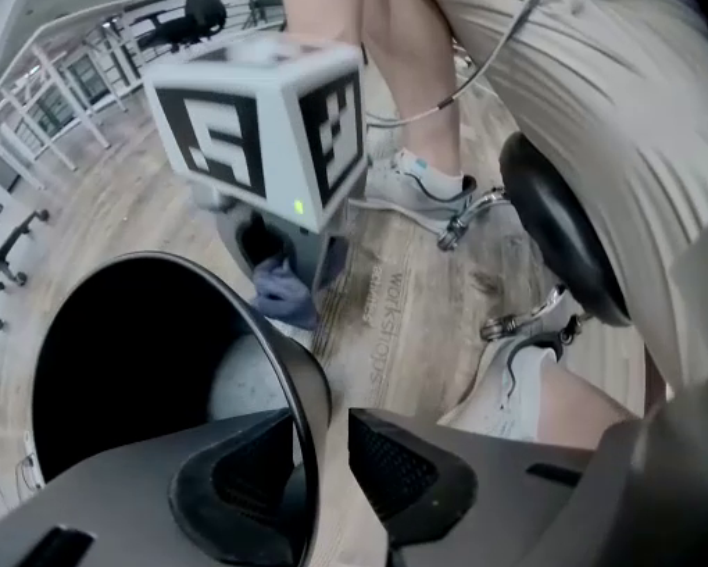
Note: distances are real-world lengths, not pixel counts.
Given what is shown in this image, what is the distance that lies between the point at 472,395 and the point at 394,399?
11.6 centimetres

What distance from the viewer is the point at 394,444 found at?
0.062m

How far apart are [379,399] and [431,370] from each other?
0.308 feet

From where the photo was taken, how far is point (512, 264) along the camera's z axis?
411mm

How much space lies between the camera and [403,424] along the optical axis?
76 mm

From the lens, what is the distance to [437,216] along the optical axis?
0.382m

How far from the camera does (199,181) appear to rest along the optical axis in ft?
0.291

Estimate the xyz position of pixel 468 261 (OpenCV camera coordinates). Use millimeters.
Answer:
(226, -45, 399)

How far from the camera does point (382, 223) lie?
0.417 m

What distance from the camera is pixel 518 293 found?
383 millimetres

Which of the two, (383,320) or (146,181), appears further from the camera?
(146,181)

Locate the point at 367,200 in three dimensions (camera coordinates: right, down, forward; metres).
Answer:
(0.029, -0.168, 0.419)

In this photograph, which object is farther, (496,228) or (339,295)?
(496,228)

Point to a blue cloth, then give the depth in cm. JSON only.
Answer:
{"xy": [282, 293], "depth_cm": 14.9}

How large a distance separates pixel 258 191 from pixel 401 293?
30.5 cm

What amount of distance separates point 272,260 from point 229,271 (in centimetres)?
23.4

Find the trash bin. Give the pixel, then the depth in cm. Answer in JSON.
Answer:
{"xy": [163, 271], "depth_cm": 10.0}

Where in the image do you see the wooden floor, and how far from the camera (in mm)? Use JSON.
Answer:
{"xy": [419, 302], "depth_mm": 354}

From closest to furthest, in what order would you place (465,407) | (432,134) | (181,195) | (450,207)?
1. (465,407)
2. (432,134)
3. (450,207)
4. (181,195)

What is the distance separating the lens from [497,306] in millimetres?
366
